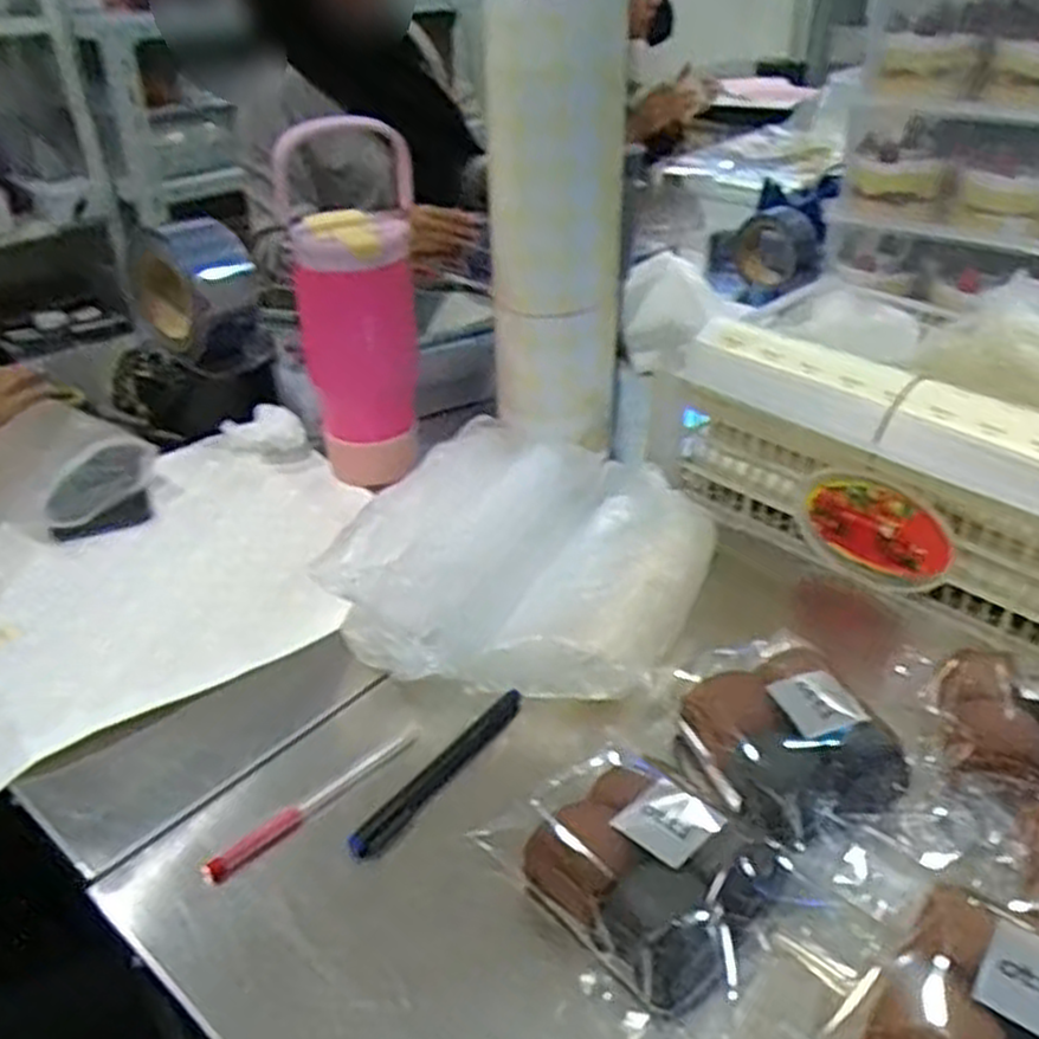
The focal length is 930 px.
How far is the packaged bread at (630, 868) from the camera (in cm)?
44.8
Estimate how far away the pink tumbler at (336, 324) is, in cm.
75.0
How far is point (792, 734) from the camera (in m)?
0.494
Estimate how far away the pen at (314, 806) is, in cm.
51.0
